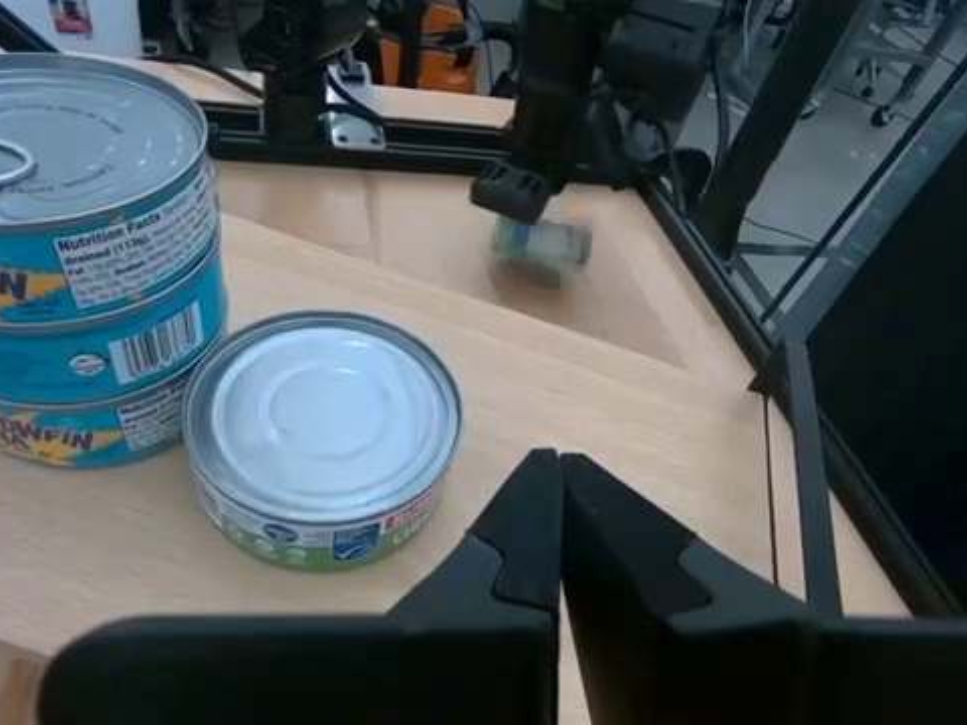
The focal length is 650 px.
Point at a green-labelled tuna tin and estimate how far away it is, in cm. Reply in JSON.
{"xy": [323, 395], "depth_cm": 20.8}
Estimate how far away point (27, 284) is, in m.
0.15
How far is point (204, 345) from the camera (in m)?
0.20
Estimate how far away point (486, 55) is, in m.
2.13
